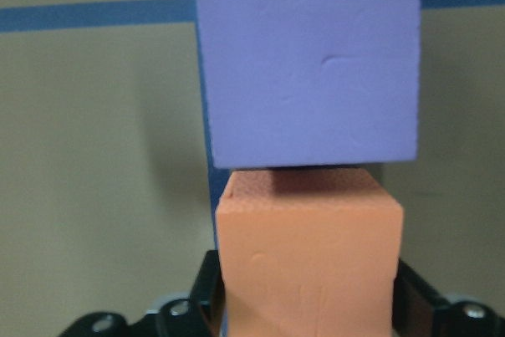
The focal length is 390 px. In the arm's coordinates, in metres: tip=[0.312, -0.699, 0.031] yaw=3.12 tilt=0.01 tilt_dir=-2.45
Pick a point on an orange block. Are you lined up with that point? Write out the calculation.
Orange block: at (311, 237)
Spot straight below the gripper: (302, 268)
Error right in the image ≈ 0.001 m
Error up in the image ≈ 0.024 m
Image right, in the arm's axes = (cos(yaw), sin(yaw)) = (cos(3.12), sin(3.12)) = (-1.000, 0.022)
Image up, in the arm's axes = (-sin(yaw), cos(yaw)) = (-0.022, -1.000)
Move = error right · image right + error up · image up = 0.001 · (-1.000, 0.022) + 0.024 · (-0.022, -1.000) = (-0.002, -0.024) m
Goal = tip + move = (0.312, -0.699) + (-0.002, -0.024) = (0.310, -0.723) m
Distance to move = √((-0.002)² + (-0.024)²) = 0.024 m
Lined up (within 0.02 m)? 0.024 ≥ 0.02, so no
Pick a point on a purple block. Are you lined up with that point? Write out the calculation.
Purple block: at (311, 55)
Spot straight below the gripper: (302, 268)
Error right in the image ≈ 0.001 m
Error up in the image ≈ 0.079 m
Image right, in the arm's axes = (cos(yaw), sin(yaw)) = (cos(3.12), sin(3.12)) = (-1.000, 0.022)
Image up, in the arm's axes = (-sin(yaw), cos(yaw)) = (-0.022, -1.000)
Move = error right · image right + error up · image up = 0.001 · (-1.000, 0.022) + 0.079 · (-0.022, -1.000) = (-0.003, -0.079) m
Goal = tip + move = (0.312, -0.699) + (-0.003, -0.079) = (0.309, -0.778) m
Distance to move = √((-0.003)² + (-0.079)²) = 0.079 m
Lined up (within 0.02 m)? 0.079 ≥ 0.02, so no
